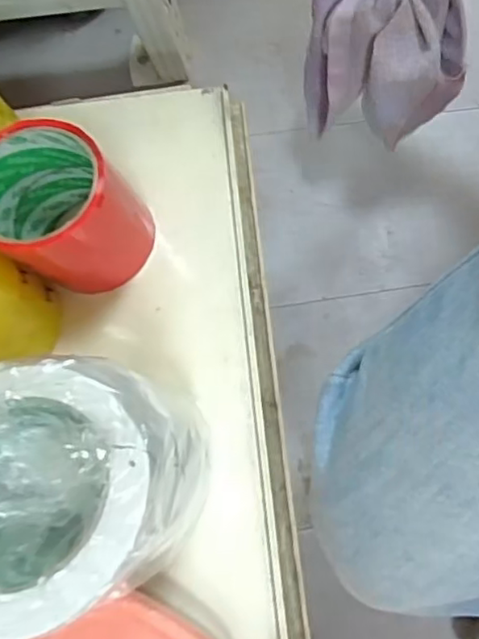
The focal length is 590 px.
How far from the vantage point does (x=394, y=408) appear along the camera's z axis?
35.2 centimetres

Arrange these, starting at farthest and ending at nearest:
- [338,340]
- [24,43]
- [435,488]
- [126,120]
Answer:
[24,43], [338,340], [126,120], [435,488]

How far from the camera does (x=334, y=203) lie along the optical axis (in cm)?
63.6

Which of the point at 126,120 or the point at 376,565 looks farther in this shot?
the point at 126,120

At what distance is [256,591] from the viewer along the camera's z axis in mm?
451

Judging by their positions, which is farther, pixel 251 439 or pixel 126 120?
pixel 126 120

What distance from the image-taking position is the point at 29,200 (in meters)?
0.470

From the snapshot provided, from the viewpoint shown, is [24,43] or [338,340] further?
[24,43]

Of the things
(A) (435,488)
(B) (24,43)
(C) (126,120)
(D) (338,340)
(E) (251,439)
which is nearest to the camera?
(A) (435,488)

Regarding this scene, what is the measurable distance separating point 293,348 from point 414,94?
0.279 m

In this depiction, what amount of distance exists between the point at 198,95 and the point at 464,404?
1.172ft

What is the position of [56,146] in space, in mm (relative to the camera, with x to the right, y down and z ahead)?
(-122, -122, 422)

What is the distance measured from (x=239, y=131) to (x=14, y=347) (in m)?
0.255

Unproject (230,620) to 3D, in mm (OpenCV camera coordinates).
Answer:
(2, 188, 449)

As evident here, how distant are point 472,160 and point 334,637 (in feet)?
1.582

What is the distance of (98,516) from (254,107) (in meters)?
0.515

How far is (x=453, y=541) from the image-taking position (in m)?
0.335

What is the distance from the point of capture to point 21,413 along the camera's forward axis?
12.93 inches

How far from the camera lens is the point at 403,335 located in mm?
376

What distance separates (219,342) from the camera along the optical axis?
48.1 centimetres

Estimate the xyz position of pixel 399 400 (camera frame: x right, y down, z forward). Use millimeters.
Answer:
(95, 45, 351)

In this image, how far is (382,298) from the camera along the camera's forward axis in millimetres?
612

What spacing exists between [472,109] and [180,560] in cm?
54.1
